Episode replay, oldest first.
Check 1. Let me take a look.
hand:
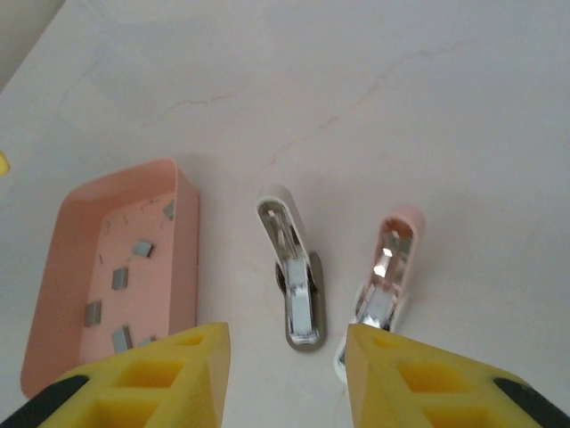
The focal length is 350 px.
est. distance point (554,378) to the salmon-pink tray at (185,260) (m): 0.242
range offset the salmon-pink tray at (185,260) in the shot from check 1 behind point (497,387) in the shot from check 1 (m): 0.210
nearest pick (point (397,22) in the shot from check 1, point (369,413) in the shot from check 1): point (369,413) in the shot from check 1
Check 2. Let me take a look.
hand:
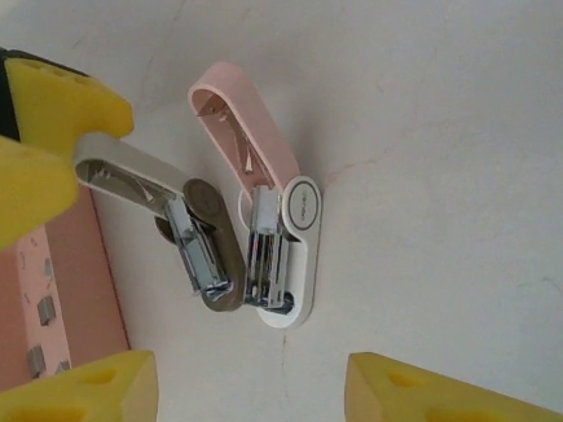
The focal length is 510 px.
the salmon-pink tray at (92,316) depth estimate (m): 0.287
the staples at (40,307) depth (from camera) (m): 0.360
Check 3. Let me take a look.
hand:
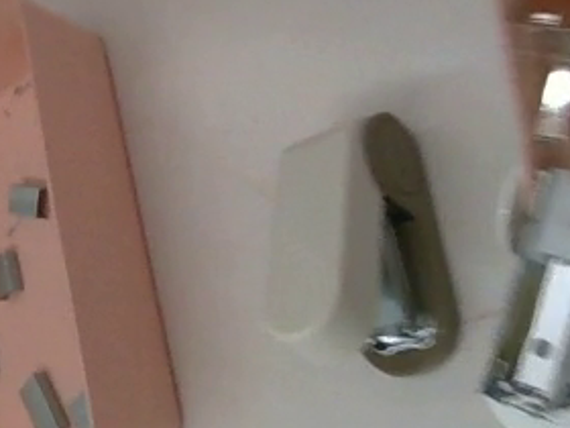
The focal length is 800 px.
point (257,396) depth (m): 0.245
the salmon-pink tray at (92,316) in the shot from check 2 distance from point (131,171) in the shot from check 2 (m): 0.103
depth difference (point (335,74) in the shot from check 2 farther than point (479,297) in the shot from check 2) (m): 0.049
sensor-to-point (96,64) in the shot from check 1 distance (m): 0.504
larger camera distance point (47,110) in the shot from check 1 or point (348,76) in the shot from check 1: point (47,110) in the shot from check 1
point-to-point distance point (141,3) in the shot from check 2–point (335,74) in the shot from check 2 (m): 0.181
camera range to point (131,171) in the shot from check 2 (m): 0.232
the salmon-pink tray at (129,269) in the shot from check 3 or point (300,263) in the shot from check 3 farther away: salmon-pink tray at (129,269) in the shot from check 3
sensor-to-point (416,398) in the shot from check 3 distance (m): 0.214
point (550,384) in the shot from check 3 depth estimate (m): 0.181
